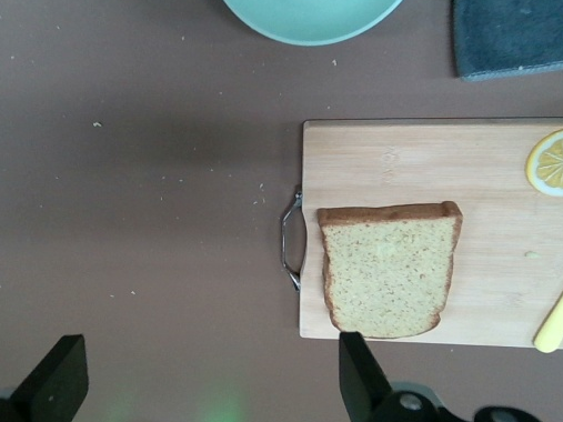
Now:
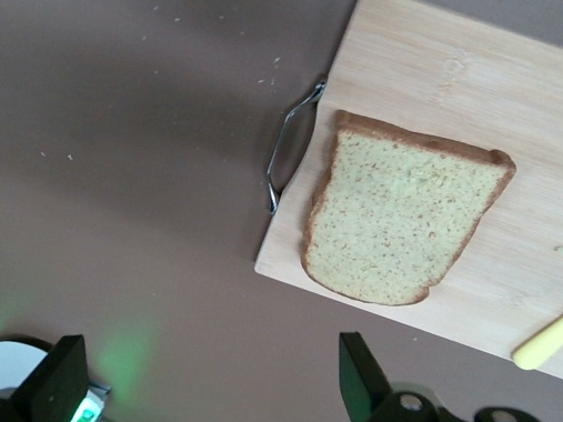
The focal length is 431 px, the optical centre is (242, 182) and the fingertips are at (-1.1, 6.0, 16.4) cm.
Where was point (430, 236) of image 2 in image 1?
[421, 277]
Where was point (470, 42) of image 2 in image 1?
[392, 140]
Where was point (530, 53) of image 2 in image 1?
[438, 134]
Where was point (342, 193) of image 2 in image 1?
[342, 267]
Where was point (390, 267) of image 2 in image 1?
[401, 307]
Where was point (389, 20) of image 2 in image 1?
[329, 143]
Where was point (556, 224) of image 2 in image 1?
[517, 238]
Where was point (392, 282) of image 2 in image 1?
[408, 318]
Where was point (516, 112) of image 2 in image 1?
[447, 173]
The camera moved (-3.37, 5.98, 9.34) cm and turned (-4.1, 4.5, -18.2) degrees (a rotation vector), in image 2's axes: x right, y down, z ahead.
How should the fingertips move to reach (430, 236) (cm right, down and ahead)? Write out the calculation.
Same point in image 1: (421, 277)
Lens distortion: small
Corrected for the turn = (421, 277) rotated by (4.1, -4.5, 18.2) degrees = (349, 287)
Shift in x = 349 - 430 = -81 px
Pixels from centre = 349 - 242 = 107 px
Depth = (focal length * move right - pixels from centre * move ahead) / shift = (431 * (-3.37) - 107 * 9.34) / (-81) = (-1452.47 - 999.38) / (-81) = -2451.85 / (-81) = 30.3 cm
Right of the camera = (x - centre x) * depth / focal length = (430 - 242) * 30.3 / 431 = 13.2 cm
Down from the camera = (y - centre y) * depth / focal length = (236 - 182) * 30.3 / 431 = 3.8 cm
From the fingertips = (right, down, depth) - fingertips = (13.2, 3.8, 30.3) - (-1.1, 6.0, 16.4) = (14.3, -2.2, 13.9) cm
Between the fingers? no
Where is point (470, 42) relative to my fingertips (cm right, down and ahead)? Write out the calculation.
Same point in image 1: (392, 140)
Lens distortion: small
Corrected for the turn = (392, 140) rotated by (4.1, -4.5, 18.2) degrees = (366, 154)
Shift in y = 154 - 42 = 112 px
Pixels from centre = 154 - 182 = -28 px
Depth = (focal length * move down - pixels from centre * move ahead) / shift = (431 * 5.98 - (-28) * 9.34) / 112 = (2577.38 - (-261.52)) / 112 = 2838.9 / 112 = 25.3 cm
Right of the camera: about 13.5 cm
Down from the camera: about -8.3 cm
From the fingertips = (right, down, depth) - fingertips = (13.5, -8.3, 25.3) - (-1.1, 6.0, 16.4) = (14.6, -14.3, 8.9) cm
Between the fingers? no
